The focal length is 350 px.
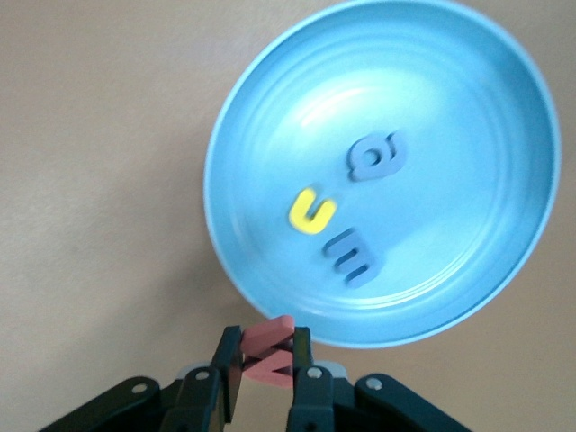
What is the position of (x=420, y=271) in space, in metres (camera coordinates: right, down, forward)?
(0.086, 0.035, 0.228)

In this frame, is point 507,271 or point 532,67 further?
point 507,271

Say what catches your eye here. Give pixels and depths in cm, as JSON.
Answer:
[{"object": "yellow letter", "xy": [308, 221], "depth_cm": 21.0}, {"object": "red letter", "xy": [270, 342], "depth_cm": 14.9}]

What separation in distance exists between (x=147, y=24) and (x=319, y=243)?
6.14 inches

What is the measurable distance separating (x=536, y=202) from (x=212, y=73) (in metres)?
0.201

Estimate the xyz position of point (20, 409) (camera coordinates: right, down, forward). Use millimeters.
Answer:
(-195, 139, 251)

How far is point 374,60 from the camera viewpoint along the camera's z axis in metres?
0.188

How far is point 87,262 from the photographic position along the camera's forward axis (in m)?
0.221

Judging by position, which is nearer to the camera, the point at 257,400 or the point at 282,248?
the point at 282,248

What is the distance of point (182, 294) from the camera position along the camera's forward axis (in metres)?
0.231

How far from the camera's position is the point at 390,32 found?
0.180 meters

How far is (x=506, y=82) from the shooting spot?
187 mm

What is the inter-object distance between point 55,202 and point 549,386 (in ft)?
1.243

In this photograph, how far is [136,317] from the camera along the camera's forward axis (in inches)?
9.21

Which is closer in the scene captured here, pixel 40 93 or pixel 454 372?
pixel 40 93

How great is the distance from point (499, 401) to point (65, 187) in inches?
13.71

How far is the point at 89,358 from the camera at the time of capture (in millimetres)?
242

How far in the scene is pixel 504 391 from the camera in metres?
0.270
